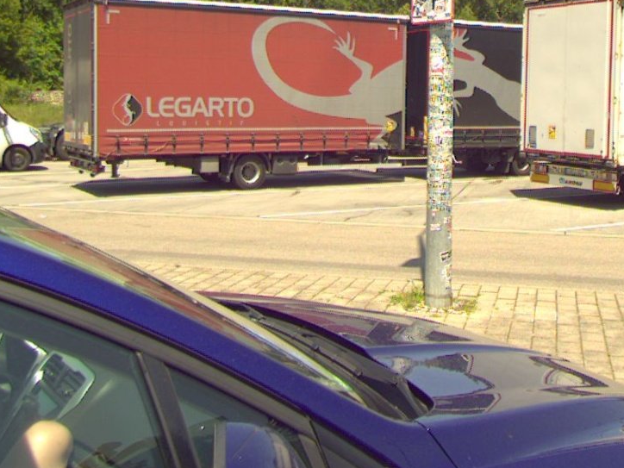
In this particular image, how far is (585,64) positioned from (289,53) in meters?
6.71

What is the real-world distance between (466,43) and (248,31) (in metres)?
6.15

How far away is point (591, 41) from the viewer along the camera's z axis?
15.8 meters

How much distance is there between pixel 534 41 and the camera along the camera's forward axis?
56.1ft

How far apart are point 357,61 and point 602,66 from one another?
658 centimetres

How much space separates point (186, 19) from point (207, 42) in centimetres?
65

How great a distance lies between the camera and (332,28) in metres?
19.7

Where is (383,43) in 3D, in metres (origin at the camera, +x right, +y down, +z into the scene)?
(1.76, -4.49, 20.41)

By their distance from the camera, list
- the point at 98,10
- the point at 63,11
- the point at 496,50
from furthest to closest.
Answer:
the point at 496,50, the point at 63,11, the point at 98,10

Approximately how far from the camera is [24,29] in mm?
37912

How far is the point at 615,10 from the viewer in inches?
604

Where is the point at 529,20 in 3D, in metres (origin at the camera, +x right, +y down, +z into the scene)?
(4.51, -4.24, 17.12)

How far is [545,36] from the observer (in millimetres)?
16857

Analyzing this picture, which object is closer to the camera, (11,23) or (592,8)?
(592,8)

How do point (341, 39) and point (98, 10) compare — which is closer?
point (98, 10)

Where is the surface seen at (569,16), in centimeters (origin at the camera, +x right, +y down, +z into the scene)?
(504, -408, 1621)

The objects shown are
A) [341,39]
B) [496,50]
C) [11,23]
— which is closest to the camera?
[341,39]

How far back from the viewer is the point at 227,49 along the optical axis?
728 inches

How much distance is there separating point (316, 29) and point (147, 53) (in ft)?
13.6

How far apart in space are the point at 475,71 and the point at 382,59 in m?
2.97

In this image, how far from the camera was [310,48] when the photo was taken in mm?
19458

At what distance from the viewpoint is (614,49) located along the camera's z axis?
15457mm

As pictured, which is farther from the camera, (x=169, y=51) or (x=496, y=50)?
(x=496, y=50)
